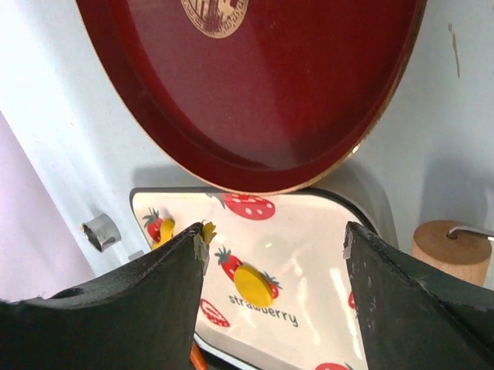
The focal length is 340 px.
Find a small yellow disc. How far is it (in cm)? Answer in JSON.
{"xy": [252, 285], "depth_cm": 36.7}
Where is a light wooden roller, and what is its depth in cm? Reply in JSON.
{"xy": [459, 256], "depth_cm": 17.4}
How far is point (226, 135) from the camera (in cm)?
28.9
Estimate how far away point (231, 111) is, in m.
0.27
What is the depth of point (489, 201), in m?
0.18
